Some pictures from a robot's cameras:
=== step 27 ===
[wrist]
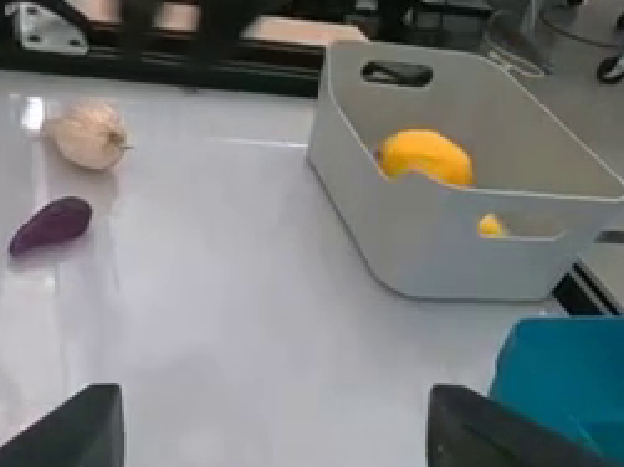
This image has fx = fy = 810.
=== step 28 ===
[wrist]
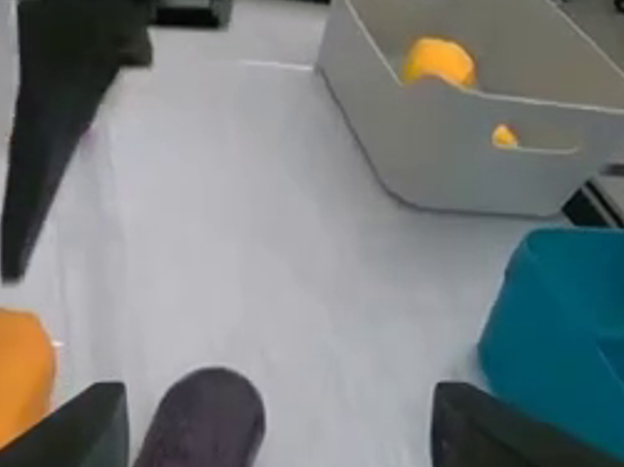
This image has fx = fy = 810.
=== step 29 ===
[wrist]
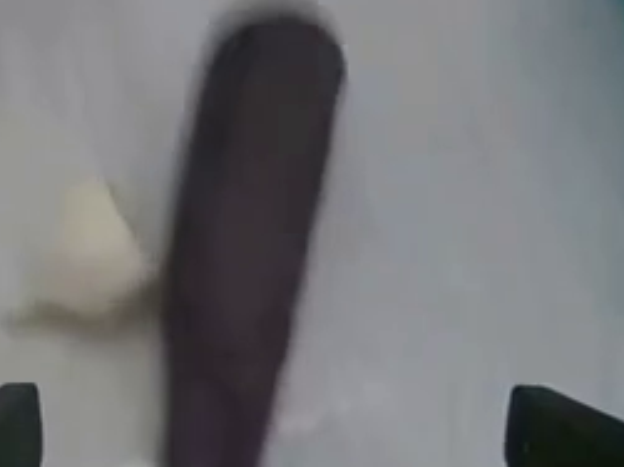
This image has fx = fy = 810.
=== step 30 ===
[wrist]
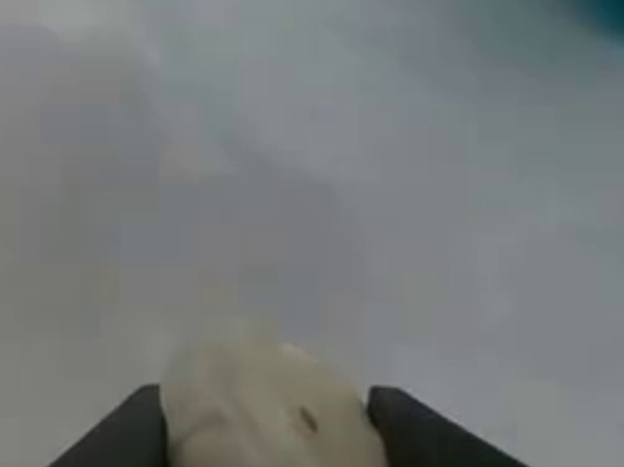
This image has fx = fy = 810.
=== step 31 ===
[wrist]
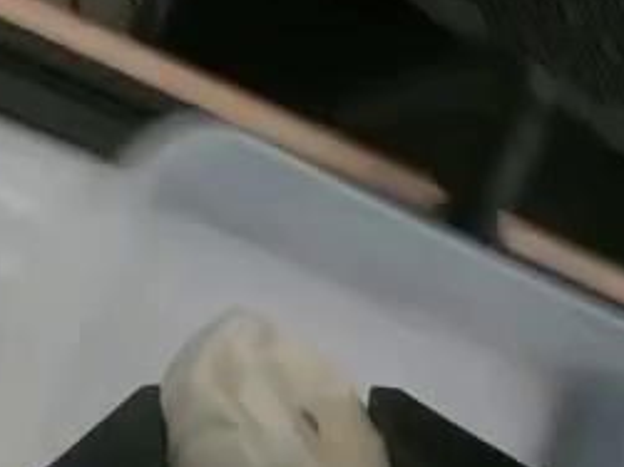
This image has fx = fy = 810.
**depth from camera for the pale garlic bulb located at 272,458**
Around 0.088 m

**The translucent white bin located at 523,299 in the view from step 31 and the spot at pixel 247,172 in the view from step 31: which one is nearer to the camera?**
The spot at pixel 247,172 in the view from step 31

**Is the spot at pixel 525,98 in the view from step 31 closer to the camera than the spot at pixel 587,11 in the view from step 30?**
No

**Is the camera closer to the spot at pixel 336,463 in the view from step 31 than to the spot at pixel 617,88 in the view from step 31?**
Yes

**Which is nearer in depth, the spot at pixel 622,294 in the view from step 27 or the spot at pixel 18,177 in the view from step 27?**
The spot at pixel 18,177 in the view from step 27

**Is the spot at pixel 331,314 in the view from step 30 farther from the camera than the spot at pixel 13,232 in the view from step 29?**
No

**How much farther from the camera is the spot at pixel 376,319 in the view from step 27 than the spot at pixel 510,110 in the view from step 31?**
0.230 m

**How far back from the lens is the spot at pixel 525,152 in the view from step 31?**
Around 0.231 m

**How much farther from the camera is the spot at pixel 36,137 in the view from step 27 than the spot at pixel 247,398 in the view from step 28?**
0.235 m

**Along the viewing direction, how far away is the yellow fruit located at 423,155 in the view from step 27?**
Around 0.487 m

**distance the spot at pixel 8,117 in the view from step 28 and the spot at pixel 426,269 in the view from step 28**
Around 0.243 m

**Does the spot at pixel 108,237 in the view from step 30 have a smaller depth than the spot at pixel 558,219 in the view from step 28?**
Yes

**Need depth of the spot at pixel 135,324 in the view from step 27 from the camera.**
Around 0.402 m

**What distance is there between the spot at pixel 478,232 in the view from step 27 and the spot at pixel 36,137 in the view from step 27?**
Around 0.290 m

